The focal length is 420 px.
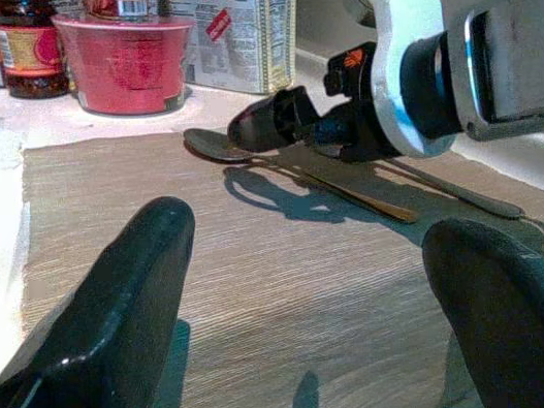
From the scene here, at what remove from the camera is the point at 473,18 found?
15.7 cm

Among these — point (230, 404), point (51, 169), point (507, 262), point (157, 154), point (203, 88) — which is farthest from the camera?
point (203, 88)

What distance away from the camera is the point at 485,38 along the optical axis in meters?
0.156

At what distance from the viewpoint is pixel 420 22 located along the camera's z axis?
7.70 inches

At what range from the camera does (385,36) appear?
191mm

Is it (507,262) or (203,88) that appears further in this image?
(203,88)

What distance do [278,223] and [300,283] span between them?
0.053 metres

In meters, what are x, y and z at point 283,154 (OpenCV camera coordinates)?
(0.009, -0.039, 0.334)

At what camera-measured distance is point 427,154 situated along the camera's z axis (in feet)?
0.653

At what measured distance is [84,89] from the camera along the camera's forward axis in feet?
1.306

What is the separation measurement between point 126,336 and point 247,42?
17.97 inches

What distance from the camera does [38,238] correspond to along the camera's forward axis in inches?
8.53

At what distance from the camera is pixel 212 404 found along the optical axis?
0.623ft

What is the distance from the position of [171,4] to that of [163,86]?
147 mm

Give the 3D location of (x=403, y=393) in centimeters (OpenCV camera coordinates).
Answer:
(8.6, 12.4, 27.5)

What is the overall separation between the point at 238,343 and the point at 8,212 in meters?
0.155

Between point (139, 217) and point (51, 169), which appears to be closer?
point (139, 217)

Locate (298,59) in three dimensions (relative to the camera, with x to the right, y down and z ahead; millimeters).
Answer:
(39, -211, 611)

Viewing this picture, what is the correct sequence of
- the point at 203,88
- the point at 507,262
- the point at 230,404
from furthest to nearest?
the point at 203,88
the point at 230,404
the point at 507,262

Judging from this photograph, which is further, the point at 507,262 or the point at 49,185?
the point at 49,185

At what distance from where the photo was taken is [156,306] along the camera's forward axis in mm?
75

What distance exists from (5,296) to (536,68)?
0.222m

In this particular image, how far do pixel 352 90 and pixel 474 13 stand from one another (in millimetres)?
65
